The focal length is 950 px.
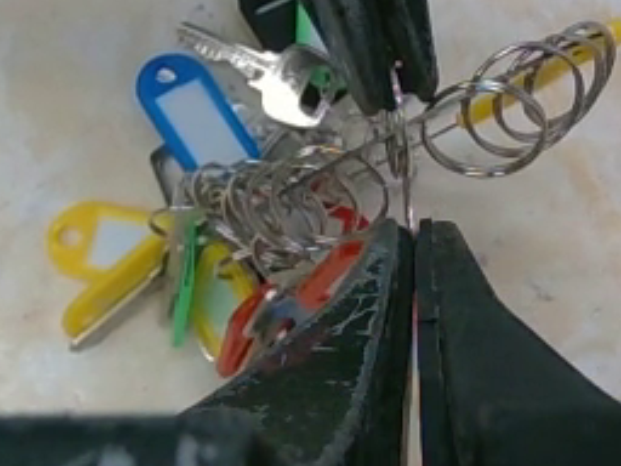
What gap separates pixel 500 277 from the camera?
29.9 centimetres

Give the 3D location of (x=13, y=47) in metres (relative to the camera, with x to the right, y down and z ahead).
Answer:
(-0.085, -0.054, 0.285)

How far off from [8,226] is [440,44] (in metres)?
0.144

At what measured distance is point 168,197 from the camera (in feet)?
0.928

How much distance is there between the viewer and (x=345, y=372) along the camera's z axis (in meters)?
0.089

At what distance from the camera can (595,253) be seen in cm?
30.7

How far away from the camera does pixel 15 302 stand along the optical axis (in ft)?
0.887

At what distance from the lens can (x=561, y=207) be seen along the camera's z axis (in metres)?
0.308

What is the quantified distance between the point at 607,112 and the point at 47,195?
183 mm

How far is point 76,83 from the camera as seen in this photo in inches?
11.27

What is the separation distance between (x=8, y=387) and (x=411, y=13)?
0.166 m

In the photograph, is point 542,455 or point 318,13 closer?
point 542,455

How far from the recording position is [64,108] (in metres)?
0.284

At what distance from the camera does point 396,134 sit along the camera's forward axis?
167 mm

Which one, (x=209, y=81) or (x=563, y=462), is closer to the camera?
(x=563, y=462)

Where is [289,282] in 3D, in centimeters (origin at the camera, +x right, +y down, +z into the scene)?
(-0.4, 1.0, 20.7)

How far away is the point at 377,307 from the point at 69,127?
0.197 metres

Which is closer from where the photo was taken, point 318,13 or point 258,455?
point 258,455

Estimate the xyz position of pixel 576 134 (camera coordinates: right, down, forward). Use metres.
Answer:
(0.091, -0.033, 0.315)

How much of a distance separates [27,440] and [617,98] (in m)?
0.313

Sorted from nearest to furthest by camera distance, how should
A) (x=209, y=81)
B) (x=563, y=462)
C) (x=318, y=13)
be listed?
(x=563, y=462), (x=318, y=13), (x=209, y=81)

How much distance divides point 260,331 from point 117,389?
0.075 metres

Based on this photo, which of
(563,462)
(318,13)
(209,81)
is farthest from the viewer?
(209,81)
